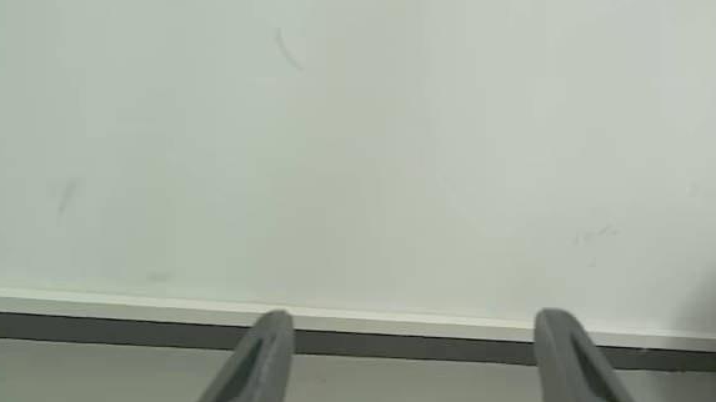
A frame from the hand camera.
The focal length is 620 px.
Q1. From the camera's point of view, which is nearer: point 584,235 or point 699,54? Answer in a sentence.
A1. Point 699,54 is nearer the lens.

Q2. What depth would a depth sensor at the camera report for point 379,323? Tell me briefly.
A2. Approximately 26.8 inches.

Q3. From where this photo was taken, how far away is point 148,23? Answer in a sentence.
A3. Its depth is about 20.4 inches.

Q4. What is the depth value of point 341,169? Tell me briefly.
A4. Depth: 23.3 inches.

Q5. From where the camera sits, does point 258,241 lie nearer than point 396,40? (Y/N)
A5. N

